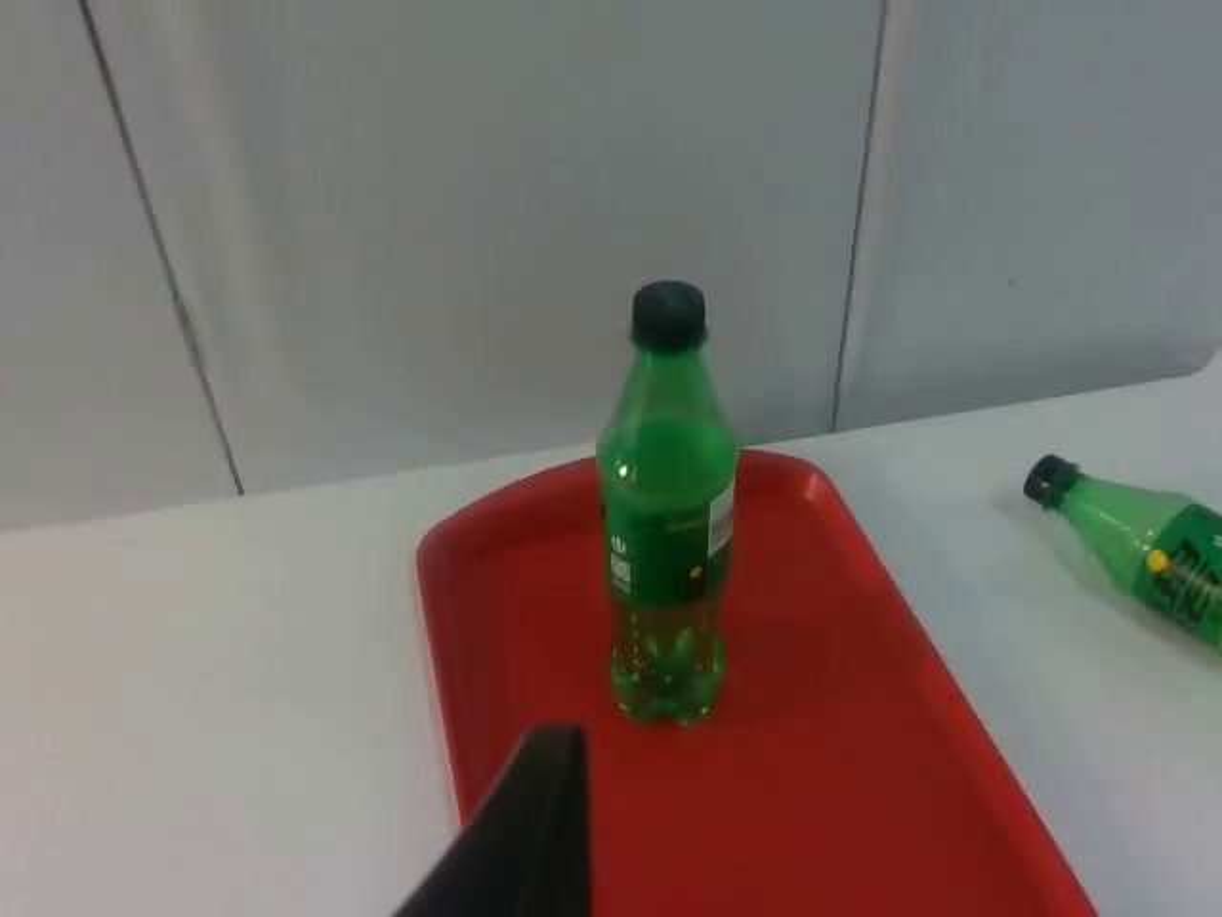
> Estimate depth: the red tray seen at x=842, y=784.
56.4 cm.
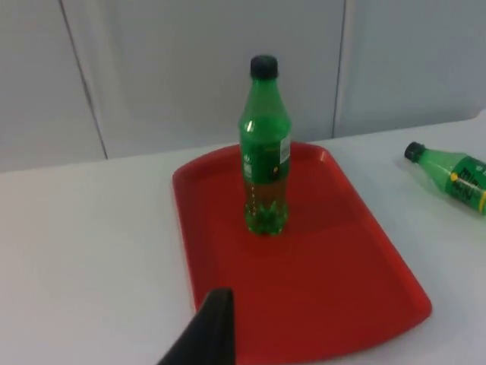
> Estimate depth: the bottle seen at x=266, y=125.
51.3 cm.
